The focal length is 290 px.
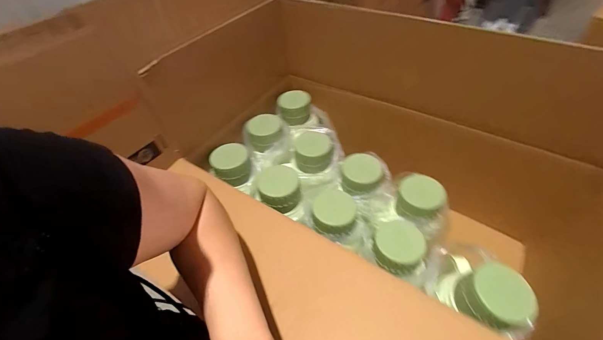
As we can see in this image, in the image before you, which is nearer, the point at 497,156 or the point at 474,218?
the point at 497,156

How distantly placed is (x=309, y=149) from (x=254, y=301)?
1.589ft

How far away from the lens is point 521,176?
2.463 ft

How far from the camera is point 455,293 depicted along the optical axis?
0.494m

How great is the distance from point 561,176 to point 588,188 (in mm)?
53

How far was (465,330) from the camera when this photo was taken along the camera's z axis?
1.312ft

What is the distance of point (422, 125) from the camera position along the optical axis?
33.94 inches

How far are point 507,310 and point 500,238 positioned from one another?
50.5 centimetres

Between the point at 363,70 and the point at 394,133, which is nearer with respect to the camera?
the point at 363,70

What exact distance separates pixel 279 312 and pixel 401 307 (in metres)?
0.183

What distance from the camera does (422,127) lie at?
34.10 inches

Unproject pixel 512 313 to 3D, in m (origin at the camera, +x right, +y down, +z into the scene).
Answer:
(0.304, 0.206, 0.413)

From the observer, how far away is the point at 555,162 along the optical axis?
678 millimetres

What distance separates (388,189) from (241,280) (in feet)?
1.406

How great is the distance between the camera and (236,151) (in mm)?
696

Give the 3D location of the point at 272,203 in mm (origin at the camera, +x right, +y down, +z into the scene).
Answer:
(-59, 69, 594)

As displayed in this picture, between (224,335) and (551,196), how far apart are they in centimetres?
81.8

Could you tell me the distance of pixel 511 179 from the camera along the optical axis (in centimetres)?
77.2

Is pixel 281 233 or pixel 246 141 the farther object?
pixel 246 141

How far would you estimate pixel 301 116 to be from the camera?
83.1 centimetres

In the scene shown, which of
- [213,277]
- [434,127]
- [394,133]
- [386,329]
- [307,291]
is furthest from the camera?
[394,133]

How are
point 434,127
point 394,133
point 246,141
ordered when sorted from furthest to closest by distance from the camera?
point 394,133, point 434,127, point 246,141

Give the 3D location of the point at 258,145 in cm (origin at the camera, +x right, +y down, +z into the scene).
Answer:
(-11.2, -6.5, 76.1)
